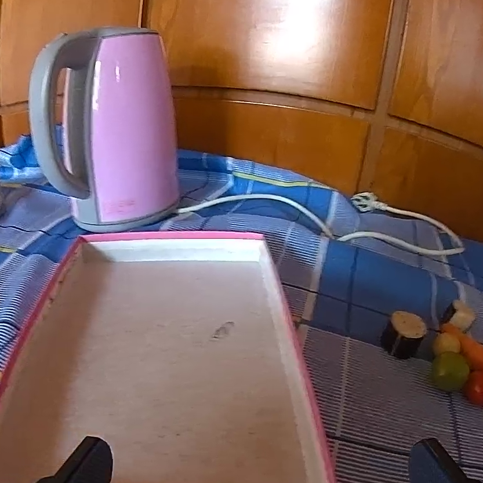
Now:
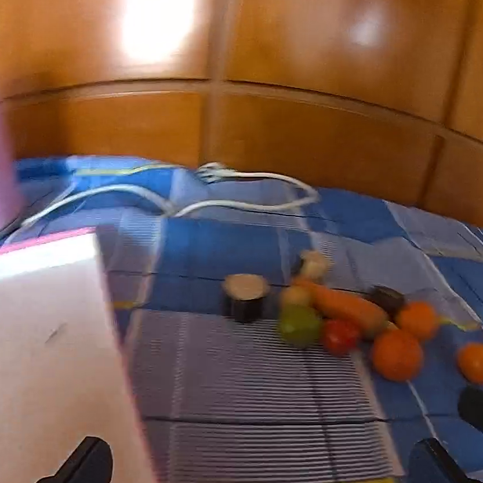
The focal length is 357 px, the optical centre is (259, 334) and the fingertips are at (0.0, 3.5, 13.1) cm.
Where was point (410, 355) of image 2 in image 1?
out of view
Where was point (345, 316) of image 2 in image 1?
out of view
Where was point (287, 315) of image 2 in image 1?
[441, 359]
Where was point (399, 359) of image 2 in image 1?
out of view
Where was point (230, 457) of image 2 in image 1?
[382, 480]
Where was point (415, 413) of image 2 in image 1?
out of view
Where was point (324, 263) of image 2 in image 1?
[471, 315]
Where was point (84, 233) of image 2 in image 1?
[255, 238]
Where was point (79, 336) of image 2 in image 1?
[247, 337]
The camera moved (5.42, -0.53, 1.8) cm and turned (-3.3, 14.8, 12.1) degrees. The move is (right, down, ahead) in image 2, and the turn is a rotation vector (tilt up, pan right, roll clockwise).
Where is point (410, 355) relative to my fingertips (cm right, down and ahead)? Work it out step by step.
Match in image 1: out of view, so can't triangulate
Estimated depth ≈ 25.1 cm
Right of the camera ≈ 11.4 cm
Down from the camera ≈ 1.5 cm
From the fingertips = (right, down, depth) - fingertips = (11.4, 1.5, 25.1) - (0.0, 3.5, 13.1) = (11.4, -2.0, 12.0) cm
Would the fingertips close on that exact spot? no
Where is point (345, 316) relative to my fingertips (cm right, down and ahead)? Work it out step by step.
Match in image 1: out of view, so can't triangulate
Estimated depth ≈ 29.3 cm
Right of the camera ≈ 7.3 cm
Down from the camera ≈ -1.5 cm
From the fingertips = (right, down, depth) - fingertips = (7.3, -1.5, 29.3) - (0.0, 3.5, 13.1) = (7.3, -5.0, 16.2) cm
Would the fingertips close on that exact spot? no
